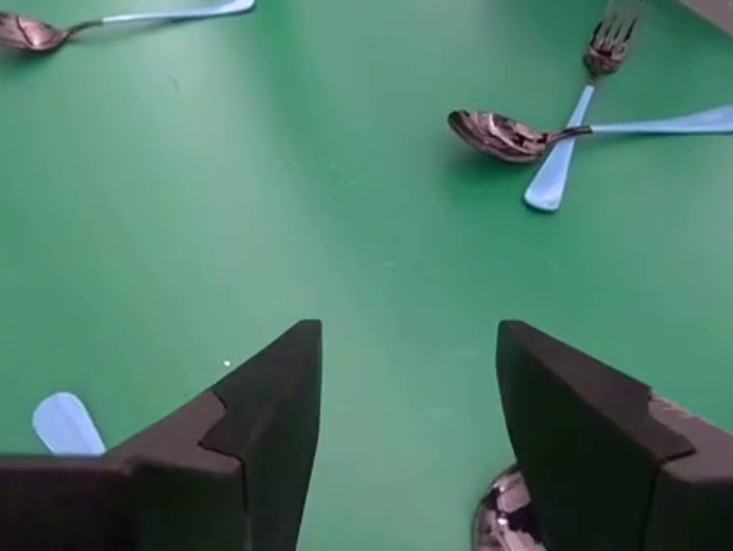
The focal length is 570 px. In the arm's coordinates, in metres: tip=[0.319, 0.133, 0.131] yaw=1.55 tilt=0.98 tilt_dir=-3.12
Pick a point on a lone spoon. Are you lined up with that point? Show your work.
Lone spoon: at (6, 30)
Spot straight below the gripper: (408, 491)
Offset right in the picture ≈ -0.248 m
Offset up in the picture ≈ 0.274 m
Picture right, in the arm's axes = (cos(yaw), sin(yaw)) = (cos(1.55), sin(1.55)) = (0.021, 1.000)
Picture up, in the arm's axes = (-sin(yaw), cos(yaw)) = (-1.000, 0.021)
Move = offset right · picture right + offset up · picture up = -0.248 · (0.021, 1.000) + 0.274 · (-1.000, 0.021) = (-0.279, -0.242) m
Target = tip + move = (0.319, 0.133) + (-0.279, -0.242) = (0.040, -0.109) m
Length of the move = √((-0.279)² + (-0.242)²) = 0.369 m
Lined up (within 0.02 m)? 0.369 ≥ 0.02, so no
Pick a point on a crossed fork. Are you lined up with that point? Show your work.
Crossed fork: at (605, 42)
Spot straight below the gripper: (408, 491)
Offset right in the picture ≈ 0.152 m
Offset up in the picture ≈ 0.290 m
Picture right, in the arm's axes = (cos(yaw), sin(yaw)) = (cos(1.55), sin(1.55)) = (0.021, 1.000)
Picture up, in the arm's axes = (-sin(yaw), cos(yaw)) = (-1.000, 0.021)
Move = offset right · picture right + offset up · picture up = 0.152 · (0.021, 1.000) + 0.290 · (-1.000, 0.021) = (-0.287, 0.158) m
Target = tip + move = (0.319, 0.133) + (-0.287, 0.158) = (0.032, 0.291) m
Length of the move = √((-0.287)² + 0.158²) = 0.328 m
Lined up (within 0.02 m)? 0.328 ≥ 0.02, so no
